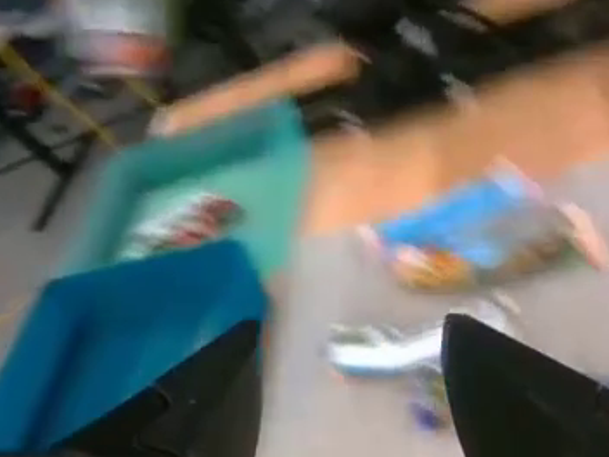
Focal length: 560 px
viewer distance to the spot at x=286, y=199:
538 mm
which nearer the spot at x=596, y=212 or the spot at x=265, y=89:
The spot at x=596, y=212
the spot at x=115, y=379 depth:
528 mm
